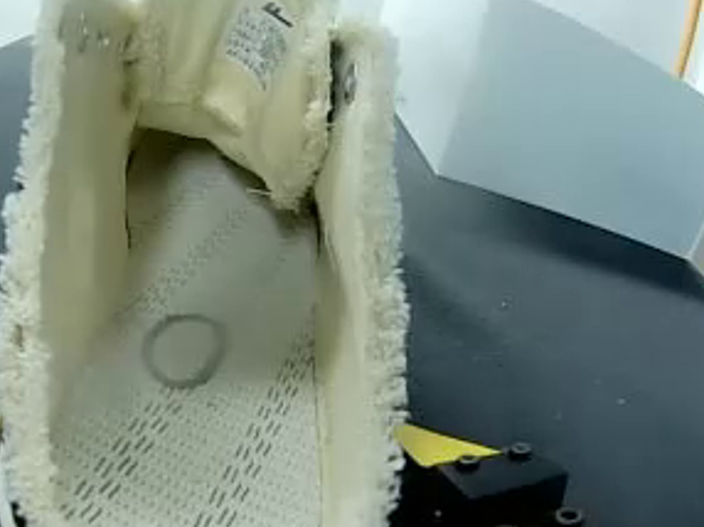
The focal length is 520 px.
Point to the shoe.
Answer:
[200, 370]

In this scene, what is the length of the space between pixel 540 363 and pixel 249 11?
6.85 inches

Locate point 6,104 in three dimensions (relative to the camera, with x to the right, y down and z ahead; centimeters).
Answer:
(-21.9, -10.6, 27.1)

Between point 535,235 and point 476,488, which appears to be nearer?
point 476,488

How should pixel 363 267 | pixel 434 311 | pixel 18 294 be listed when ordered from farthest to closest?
1. pixel 434 311
2. pixel 363 267
3. pixel 18 294

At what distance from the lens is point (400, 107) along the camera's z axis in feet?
1.590

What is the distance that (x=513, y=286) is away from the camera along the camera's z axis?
0.257 meters

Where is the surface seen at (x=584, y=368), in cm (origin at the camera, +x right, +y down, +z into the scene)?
(10.8, 4.6, 21.6)

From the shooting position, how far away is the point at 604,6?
140.3cm

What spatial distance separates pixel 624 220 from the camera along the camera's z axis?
1.321 ft

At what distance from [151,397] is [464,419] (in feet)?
0.333

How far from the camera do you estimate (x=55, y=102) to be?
8.6 cm

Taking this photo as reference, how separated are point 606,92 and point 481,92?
10.6cm

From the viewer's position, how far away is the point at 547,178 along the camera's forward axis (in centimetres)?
37.6

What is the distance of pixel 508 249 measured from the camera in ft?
0.970

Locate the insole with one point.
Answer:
(225, 422)

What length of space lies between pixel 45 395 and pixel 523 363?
7.11 inches

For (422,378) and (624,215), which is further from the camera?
(624,215)

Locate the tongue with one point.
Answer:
(237, 28)

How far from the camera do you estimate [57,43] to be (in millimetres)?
87
